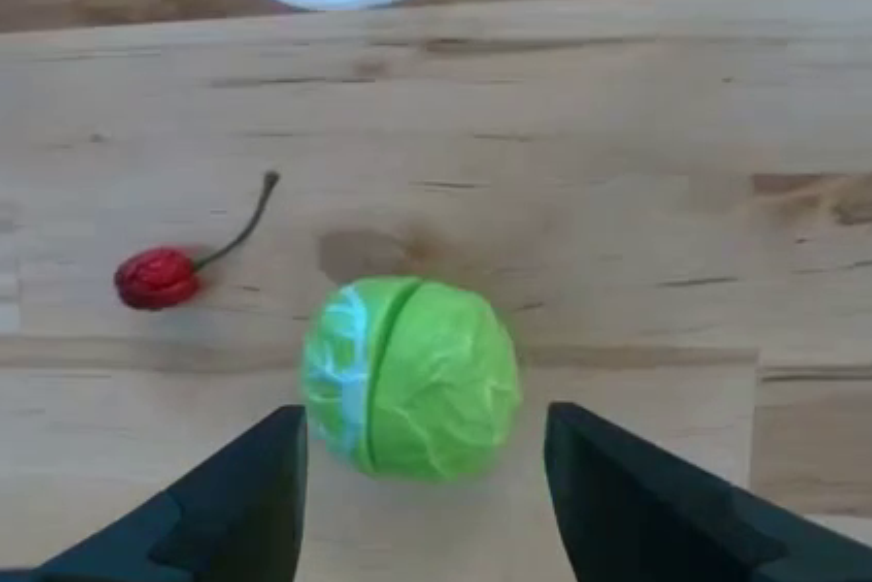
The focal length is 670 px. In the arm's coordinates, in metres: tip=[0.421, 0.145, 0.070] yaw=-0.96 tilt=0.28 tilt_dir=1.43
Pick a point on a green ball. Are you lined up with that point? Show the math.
Green ball: at (411, 374)
Where the gripper would land: (449, 376)
Error right in the image ≈ -0.008 m
Error up in the image ≈ 0.001 m
Image right, in the arm's axes = (cos(yaw), sin(yaw)) = (cos(-0.96), sin(-0.96)) = (0.574, -0.819)
Image up, in the arm's axes = (-sin(yaw), cos(yaw)) = (0.819, 0.574)
Move = error right * image right + error up * image up = -0.008 * (0.574, -0.819) + 0.001 * (0.819, 0.574) = (-0.004, 0.007) m
Target = tip + move = (0.421, 0.145) + (-0.004, 0.007) = (0.417, 0.152) m
Distance to move = sqrt((-0.004)^2 + 0.007^2) = 0.008 m
Lined up (within 0.02 m)? 0.008 < 0.02, so yes
